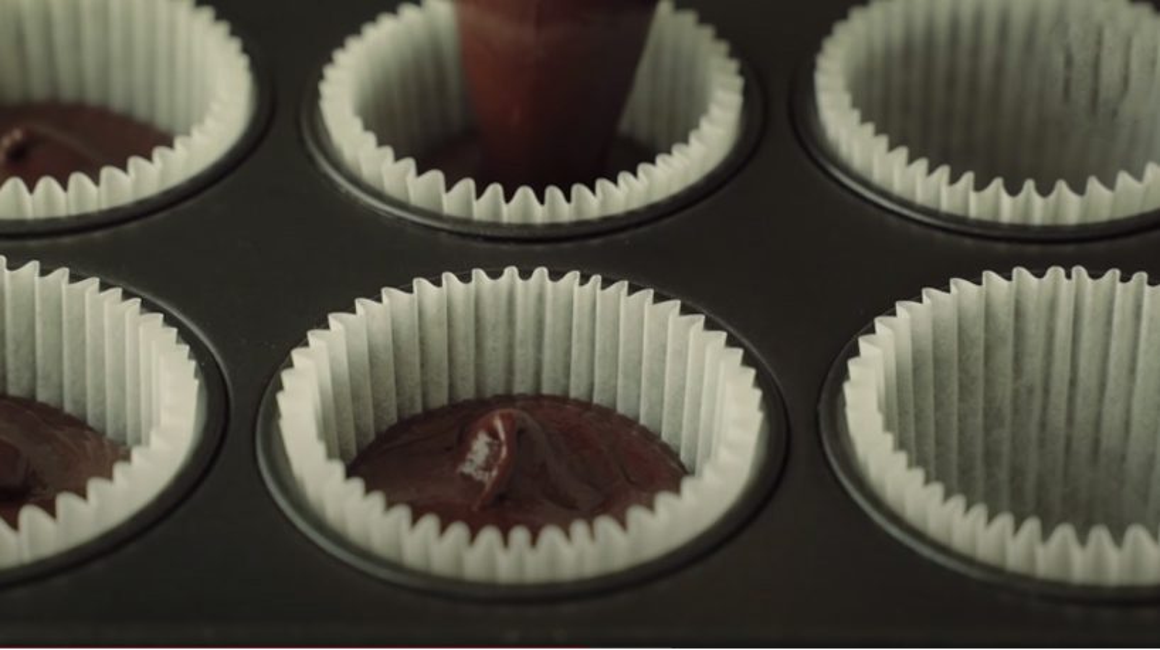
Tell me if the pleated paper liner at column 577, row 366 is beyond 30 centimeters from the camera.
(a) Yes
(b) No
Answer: (a) Yes
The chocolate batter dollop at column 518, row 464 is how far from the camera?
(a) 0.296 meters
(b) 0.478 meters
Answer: (b) 0.478 meters
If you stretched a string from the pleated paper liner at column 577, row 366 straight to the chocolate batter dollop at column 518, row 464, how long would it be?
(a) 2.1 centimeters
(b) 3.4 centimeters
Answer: (b) 3.4 centimeters
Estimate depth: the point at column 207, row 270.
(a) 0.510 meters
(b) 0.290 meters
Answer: (a) 0.510 meters
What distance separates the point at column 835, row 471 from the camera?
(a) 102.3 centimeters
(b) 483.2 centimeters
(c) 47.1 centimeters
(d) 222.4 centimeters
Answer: (c) 47.1 centimeters
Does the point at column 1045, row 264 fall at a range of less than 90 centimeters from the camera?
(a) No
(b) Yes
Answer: (b) Yes
